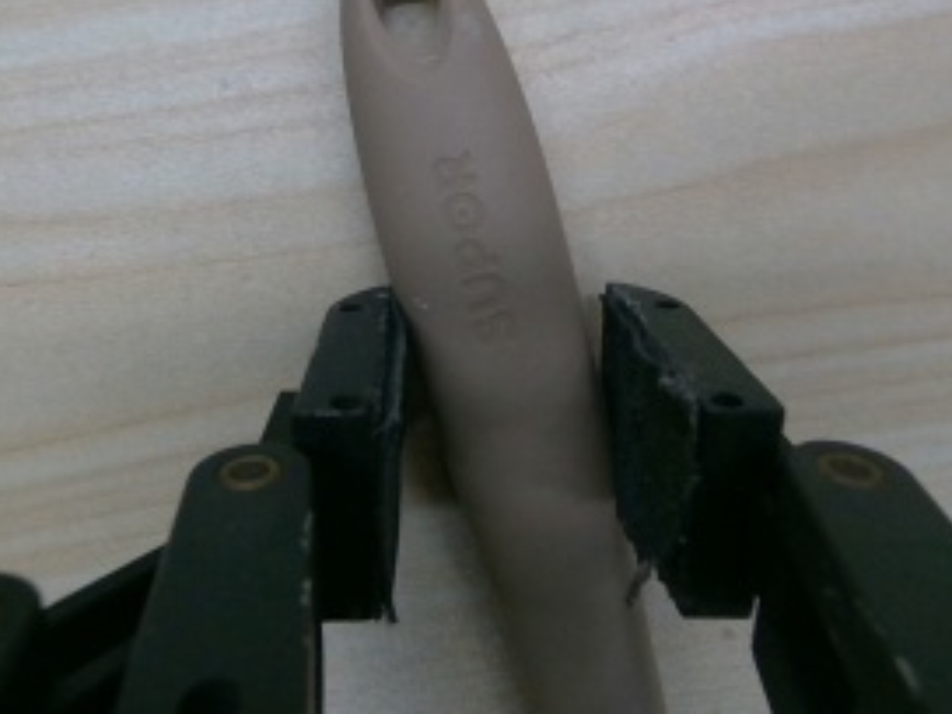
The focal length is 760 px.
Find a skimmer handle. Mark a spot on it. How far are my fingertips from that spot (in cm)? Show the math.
Where the fingertips would meet: at (506, 344), depth ≈ 11.4 cm
Skimmer handle: at (488, 278), depth ≈ 8.6 cm
Forward = object depth - fingertip depth = 8.6 - 11.4 = -2.8 cm
Right of the fingertips ≈ -0.4 cm
Down from the fingertips ≈ -0.9 cm
Total distance = √(forward² + right² + down²) = √((-2.8)² + (-0.4)² + (-0.9)²) = 3.0 cm
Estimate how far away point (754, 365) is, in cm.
11.4
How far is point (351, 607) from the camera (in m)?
0.074
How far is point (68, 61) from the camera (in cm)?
11.0
